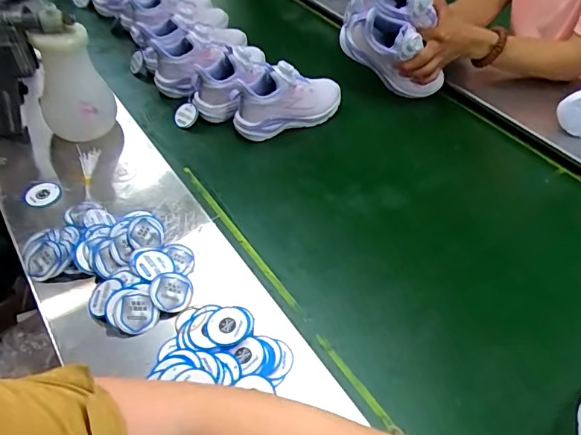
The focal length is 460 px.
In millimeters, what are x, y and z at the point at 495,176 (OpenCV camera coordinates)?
(346, -70, 773)

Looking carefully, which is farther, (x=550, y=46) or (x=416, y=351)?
(x=550, y=46)

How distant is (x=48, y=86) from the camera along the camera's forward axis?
67.2 centimetres

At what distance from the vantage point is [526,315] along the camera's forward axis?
0.616 metres

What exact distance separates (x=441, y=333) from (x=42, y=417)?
47.1 centimetres

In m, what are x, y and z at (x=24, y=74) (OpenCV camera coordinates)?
(-0.364, -0.196, 0.627)

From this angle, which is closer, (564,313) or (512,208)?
(564,313)

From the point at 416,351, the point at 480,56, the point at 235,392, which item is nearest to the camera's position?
the point at 235,392

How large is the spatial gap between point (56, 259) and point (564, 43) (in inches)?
35.94

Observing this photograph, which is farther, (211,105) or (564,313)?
(211,105)

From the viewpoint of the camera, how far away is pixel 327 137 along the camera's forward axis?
79.8cm

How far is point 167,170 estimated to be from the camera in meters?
0.677

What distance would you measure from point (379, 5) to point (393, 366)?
1.956ft

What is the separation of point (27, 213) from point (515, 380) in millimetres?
649

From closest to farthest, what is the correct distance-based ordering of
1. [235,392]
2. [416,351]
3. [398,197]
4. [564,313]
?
[235,392]
[416,351]
[564,313]
[398,197]

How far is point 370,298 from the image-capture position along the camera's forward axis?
1.975ft

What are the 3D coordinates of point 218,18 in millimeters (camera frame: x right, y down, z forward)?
(-143, -396, 913)

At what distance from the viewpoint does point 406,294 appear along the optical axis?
617 millimetres

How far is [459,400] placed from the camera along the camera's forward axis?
1.686 feet

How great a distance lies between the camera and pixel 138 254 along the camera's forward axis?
0.552m

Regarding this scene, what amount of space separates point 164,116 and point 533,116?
0.767 meters

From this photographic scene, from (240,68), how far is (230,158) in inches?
5.67

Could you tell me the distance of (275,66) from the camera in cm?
72.5
